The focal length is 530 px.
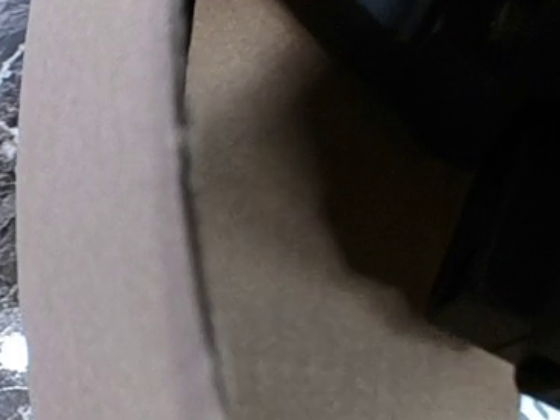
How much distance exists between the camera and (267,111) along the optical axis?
0.070 metres

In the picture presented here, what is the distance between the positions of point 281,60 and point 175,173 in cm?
2.1

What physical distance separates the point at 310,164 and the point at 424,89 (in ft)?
0.059

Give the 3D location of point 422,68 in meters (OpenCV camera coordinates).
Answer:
(0.017, -0.018, 0.061)

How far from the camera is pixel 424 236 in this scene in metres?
0.072

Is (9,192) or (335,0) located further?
(9,192)

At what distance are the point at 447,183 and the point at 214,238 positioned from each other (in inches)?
1.33

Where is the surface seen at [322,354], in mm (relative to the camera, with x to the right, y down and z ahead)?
(6, 19, 67)

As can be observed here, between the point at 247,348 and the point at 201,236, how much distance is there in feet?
0.050

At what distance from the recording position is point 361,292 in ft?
0.228

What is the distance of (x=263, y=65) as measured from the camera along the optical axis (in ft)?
0.230

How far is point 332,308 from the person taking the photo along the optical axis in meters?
0.068

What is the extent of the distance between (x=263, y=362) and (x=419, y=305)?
23 millimetres

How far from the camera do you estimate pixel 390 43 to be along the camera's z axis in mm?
62

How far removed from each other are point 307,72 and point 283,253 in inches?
0.98

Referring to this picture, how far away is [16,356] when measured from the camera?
24.1 cm

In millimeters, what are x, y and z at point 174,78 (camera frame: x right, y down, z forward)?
(-14, -17, 68)

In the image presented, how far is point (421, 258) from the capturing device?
0.235 ft

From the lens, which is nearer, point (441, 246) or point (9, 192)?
point (441, 246)

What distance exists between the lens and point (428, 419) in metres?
0.072
